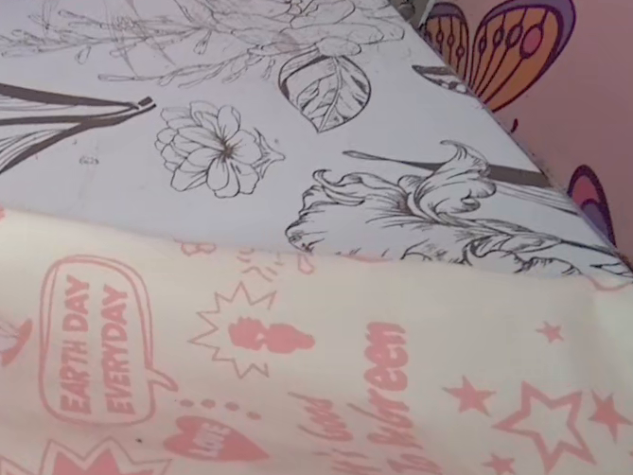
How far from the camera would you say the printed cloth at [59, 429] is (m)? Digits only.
0.150

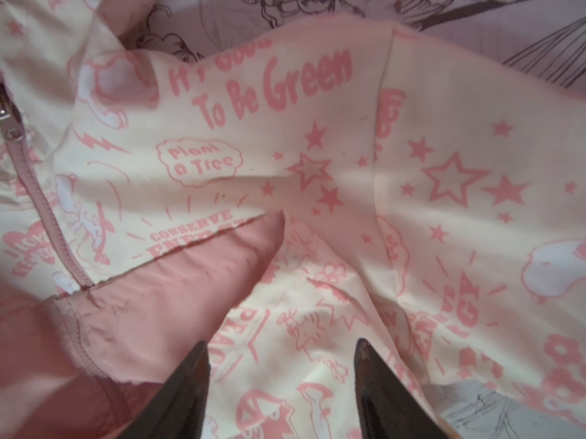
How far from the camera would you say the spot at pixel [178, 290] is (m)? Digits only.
0.151

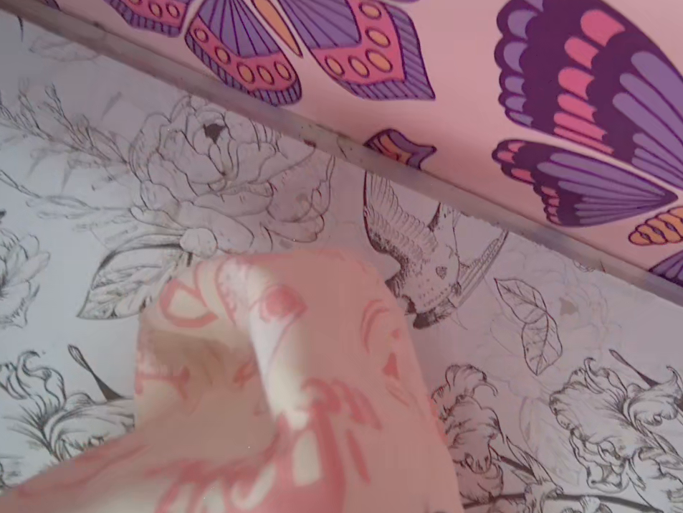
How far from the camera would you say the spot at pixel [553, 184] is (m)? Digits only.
0.327

